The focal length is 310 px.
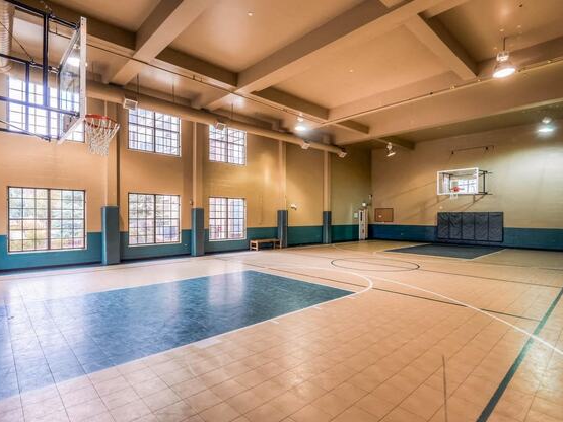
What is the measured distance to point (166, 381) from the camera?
3.09 metres

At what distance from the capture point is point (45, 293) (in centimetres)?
641

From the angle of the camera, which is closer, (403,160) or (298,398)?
(298,398)

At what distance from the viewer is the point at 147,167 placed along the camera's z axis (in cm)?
1108

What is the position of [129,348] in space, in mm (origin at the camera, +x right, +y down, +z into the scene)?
(-1903, 1718, 3890)

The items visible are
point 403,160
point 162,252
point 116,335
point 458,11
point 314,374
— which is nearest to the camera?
point 314,374

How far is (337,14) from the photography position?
658 centimetres

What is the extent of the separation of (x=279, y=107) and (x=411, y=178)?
11248 mm

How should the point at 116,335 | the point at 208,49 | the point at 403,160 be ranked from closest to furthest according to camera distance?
the point at 116,335 < the point at 208,49 < the point at 403,160

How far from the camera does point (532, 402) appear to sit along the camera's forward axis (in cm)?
282

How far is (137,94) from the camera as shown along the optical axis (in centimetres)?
904

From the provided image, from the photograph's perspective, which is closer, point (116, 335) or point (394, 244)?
point (116, 335)

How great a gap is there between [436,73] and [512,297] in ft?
21.4

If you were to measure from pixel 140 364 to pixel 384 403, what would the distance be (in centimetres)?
256

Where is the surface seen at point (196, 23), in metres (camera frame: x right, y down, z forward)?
(-1.86, -4.08, 6.81)

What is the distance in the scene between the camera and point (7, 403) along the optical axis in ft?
9.03

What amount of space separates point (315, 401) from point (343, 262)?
8328mm

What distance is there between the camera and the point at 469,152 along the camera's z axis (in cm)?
1668

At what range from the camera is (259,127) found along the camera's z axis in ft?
40.9

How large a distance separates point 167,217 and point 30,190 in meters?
4.21

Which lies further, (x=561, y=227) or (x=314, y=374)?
(x=561, y=227)

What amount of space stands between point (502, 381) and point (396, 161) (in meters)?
17.7

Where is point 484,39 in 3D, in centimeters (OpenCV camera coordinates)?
(485, -411, 758)
